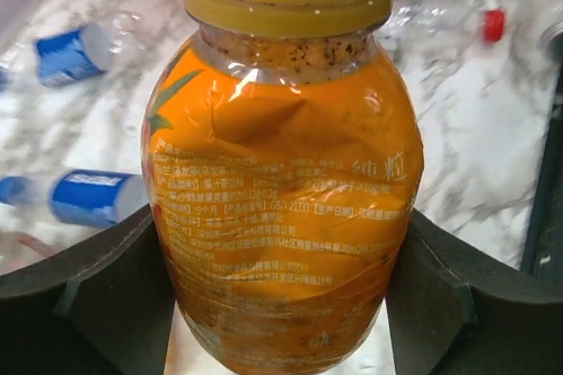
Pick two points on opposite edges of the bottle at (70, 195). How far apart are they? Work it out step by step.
Physical size ~ 5.0 cm
Edge pixels: (68, 223), (72, 170)
Size in pixels = sqrt((72 - 68)**2 + (223 - 170)**2) = 53 px
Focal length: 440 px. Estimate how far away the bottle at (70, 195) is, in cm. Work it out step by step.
Depth = focal length * physical size / size in pixels = 440 * 5.0 / 53 = 41.5 cm
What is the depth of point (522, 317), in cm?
5.1
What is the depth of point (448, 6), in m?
0.509
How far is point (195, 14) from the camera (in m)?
0.078
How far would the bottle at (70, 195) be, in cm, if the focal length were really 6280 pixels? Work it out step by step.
Depth = focal length * physical size / size in pixels = 6280 * 5.0 / 53 = 592.5 cm
